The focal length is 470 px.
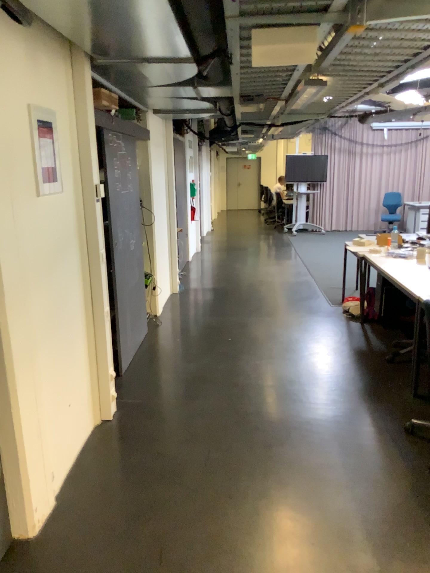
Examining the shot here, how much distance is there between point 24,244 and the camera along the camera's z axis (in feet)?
6.58

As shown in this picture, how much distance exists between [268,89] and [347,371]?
219cm

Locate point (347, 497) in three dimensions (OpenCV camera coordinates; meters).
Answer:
(0.66, 1.07, 2.33)

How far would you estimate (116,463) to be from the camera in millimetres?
2639

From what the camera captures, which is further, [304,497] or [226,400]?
[226,400]

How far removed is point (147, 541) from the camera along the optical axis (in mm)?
2070

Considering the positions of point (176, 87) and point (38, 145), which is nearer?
point (38, 145)

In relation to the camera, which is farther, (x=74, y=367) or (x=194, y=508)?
(x=74, y=367)

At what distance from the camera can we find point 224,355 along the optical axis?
13.5ft

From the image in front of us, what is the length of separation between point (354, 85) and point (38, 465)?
3013mm

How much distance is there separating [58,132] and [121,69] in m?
0.72

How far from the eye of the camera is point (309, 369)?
12.5ft

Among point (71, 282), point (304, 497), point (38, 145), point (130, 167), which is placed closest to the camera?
point (38, 145)

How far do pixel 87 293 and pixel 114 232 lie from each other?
3.00ft

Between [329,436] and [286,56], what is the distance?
212cm

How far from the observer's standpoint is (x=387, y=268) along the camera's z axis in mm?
3982

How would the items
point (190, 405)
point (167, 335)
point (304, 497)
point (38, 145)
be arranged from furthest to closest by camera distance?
1. point (167, 335)
2. point (190, 405)
3. point (304, 497)
4. point (38, 145)

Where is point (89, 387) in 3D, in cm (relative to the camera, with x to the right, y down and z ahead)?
(-77, 66, 291)

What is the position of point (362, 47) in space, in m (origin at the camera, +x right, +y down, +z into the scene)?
(0.71, -1.11, 2.26)

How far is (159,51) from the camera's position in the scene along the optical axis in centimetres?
252

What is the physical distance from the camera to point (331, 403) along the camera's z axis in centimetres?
326

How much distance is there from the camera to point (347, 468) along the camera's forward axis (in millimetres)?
2557

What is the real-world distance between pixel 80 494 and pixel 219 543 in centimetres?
77
